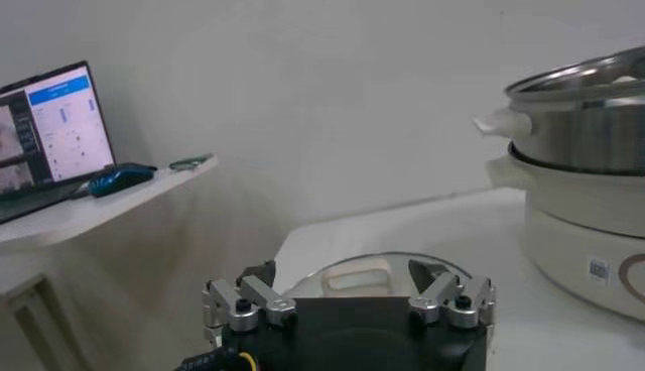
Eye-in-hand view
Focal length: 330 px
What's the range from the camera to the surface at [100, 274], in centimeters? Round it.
Approx. 99 centimeters.
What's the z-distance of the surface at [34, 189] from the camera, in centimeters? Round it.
Approx. 81 centimeters.
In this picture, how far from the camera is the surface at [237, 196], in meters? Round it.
Approx. 0.81 meters.
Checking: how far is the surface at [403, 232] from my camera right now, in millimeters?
Approx. 600 millimeters.
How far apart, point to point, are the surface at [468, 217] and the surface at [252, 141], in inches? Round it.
Approx. 19 inches.
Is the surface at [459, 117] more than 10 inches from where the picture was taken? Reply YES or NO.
YES.
